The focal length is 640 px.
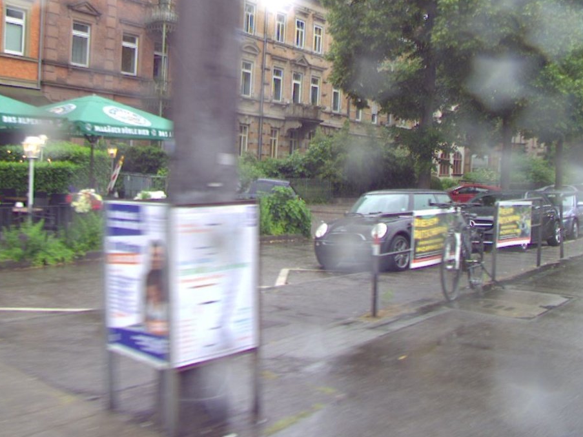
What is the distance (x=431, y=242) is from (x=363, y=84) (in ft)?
67.1

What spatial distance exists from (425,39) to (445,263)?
21.7 metres

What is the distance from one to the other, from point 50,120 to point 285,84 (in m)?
28.6

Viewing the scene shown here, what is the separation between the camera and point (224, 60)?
35.6 meters

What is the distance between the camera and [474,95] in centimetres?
2993

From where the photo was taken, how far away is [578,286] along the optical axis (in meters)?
8.37

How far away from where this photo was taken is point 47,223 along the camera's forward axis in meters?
12.3

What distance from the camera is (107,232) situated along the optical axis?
3.88 m

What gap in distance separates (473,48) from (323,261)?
538 inches

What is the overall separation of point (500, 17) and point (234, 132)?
1771cm

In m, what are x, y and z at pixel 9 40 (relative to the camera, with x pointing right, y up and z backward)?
(-11.71, 7.12, -24.98)

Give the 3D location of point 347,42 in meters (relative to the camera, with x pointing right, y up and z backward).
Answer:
(2.26, 7.05, -26.69)

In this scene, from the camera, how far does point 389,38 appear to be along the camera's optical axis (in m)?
24.0

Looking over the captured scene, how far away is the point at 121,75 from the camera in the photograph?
29572mm

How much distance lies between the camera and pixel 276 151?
133 ft

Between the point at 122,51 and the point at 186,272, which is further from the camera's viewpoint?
the point at 122,51

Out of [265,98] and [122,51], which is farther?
[265,98]

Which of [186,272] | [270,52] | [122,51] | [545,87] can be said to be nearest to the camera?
[186,272]

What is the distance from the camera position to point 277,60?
3940 cm

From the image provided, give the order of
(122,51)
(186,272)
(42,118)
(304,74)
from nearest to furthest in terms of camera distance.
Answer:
(186,272), (42,118), (122,51), (304,74)

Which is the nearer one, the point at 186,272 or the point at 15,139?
the point at 186,272

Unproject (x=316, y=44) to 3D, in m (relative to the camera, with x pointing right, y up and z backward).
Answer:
(1.63, 11.49, -43.82)

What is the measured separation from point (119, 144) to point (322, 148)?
1168cm
